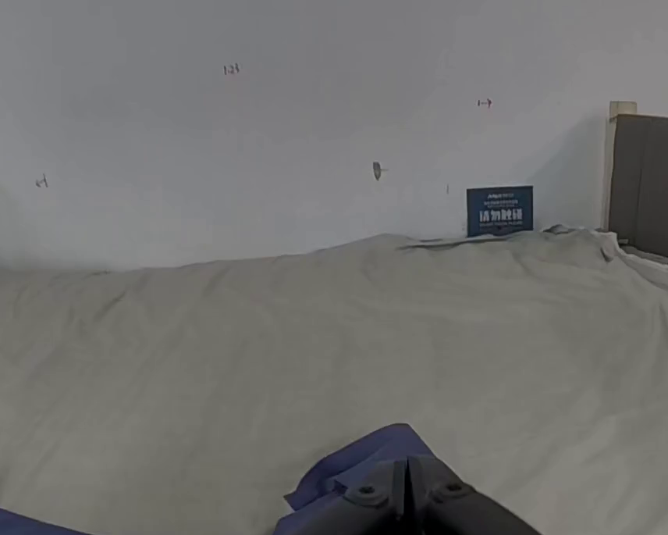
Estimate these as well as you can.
the spot at (x=478, y=2) further than 220 centimeters from cam
Reply YES or NO.
NO.

What distance separates the spot at (x=396, y=395) from the camera?
49.8 centimeters from the camera.

am i right that the spot at (x=69, y=24) is further from camera than the spot at (x=236, y=307)
Reply YES or NO.
YES.

What's the as-the-crow-flies distance from the spot at (x=69, y=24) to the spot at (x=396, y=395)?
roughly 125.4 centimeters

Could you estimate how far the spot at (x=375, y=76) is from the camera?
99.4 centimeters or so.

Is the spot at (x=300, y=105) less than 60 centimeters out from the lens? Reply YES or NO.
NO.

Estimate the distance that separates the spot at (x=236, y=307) and the spot at (x=300, y=105).
Around 52.2 centimeters, point to point.

the depth at the spot at (x=391, y=212)?
Looks like 110.3 centimeters.

